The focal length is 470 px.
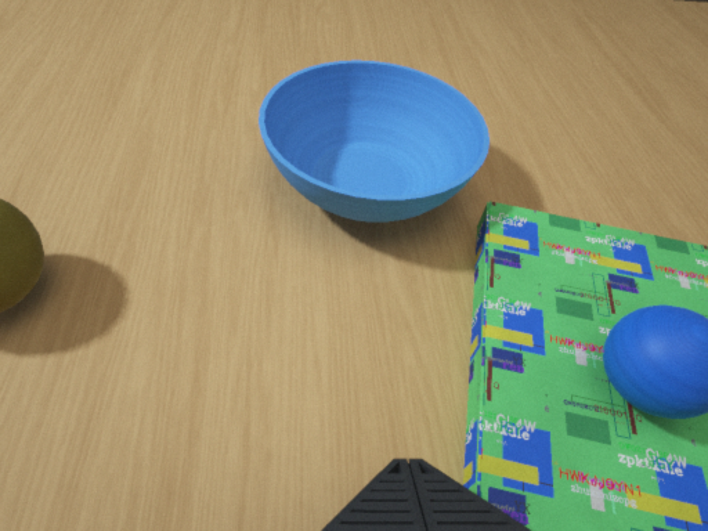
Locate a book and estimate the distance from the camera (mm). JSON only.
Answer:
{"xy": [557, 383], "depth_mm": 194}

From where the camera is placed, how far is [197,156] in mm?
293

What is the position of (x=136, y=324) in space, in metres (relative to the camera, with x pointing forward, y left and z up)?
(0.217, 0.101, -0.027)

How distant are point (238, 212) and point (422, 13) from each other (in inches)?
12.25

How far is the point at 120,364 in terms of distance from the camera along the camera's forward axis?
20.4 centimetres

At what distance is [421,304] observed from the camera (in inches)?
9.37

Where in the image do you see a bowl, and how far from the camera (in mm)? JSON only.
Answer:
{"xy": [372, 138], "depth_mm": 309}

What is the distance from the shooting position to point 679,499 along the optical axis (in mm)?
169

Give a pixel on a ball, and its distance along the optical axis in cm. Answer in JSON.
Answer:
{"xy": [660, 361], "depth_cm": 16.4}

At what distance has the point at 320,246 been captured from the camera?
256mm

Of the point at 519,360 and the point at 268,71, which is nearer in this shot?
the point at 519,360

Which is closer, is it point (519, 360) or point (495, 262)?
point (519, 360)

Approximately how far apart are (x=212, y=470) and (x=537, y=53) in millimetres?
423

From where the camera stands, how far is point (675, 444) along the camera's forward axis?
18.2cm

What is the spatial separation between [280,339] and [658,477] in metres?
0.161

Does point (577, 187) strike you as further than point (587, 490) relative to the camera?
Yes

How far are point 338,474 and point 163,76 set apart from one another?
1.002ft

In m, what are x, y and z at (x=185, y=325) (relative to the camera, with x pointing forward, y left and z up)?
(0.219, 0.079, -0.028)

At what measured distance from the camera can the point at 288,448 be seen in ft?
0.618

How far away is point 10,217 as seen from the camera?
19.4cm
